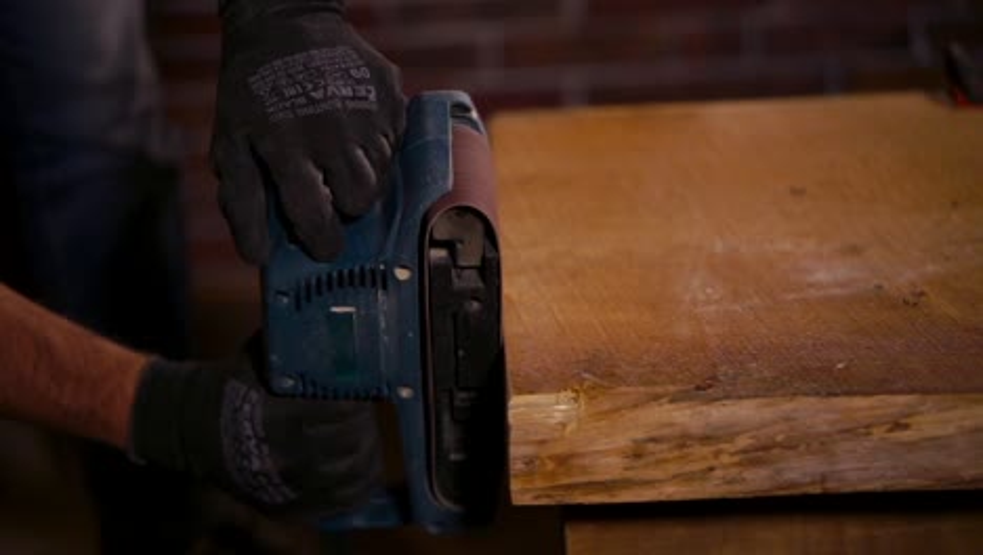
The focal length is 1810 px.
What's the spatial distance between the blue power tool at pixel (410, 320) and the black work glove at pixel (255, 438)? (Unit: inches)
6.9
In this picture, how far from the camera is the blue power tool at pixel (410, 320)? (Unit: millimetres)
1097
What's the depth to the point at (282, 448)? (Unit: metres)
1.204
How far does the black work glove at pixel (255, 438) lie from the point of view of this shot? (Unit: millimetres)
1208
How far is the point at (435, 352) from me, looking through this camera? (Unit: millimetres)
1105
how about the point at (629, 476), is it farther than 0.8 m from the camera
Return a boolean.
True
